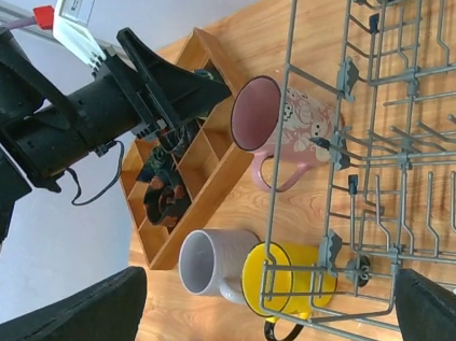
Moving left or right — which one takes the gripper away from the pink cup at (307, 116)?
Left

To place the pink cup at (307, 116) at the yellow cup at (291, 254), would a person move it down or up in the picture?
Down

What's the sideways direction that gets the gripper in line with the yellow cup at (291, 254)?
Right

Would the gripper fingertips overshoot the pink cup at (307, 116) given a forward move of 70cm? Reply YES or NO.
YES

